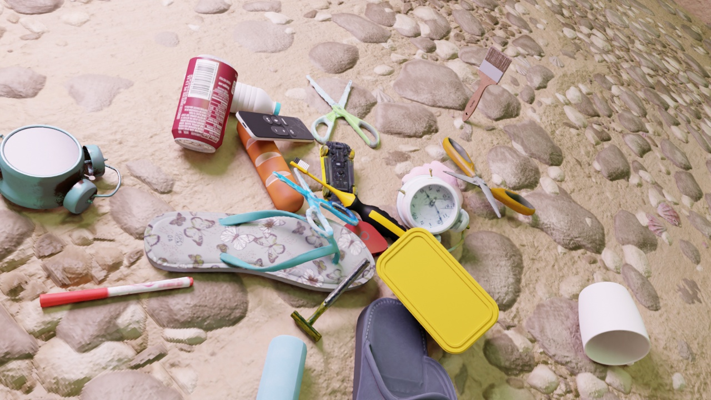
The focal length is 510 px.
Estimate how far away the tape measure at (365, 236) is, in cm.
66.8
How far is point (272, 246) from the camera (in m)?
0.562
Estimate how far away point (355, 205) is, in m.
0.667
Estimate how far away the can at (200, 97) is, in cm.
65.4
